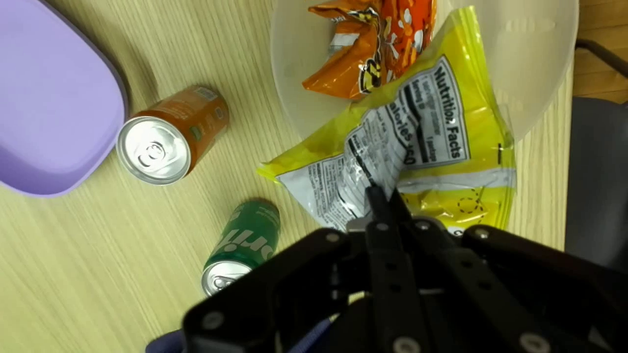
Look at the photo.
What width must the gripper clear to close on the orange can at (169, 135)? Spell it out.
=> Five centimetres.
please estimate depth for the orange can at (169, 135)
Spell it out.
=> Twenty-six centimetres.
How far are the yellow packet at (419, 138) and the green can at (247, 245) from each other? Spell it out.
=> Twenty-one centimetres.
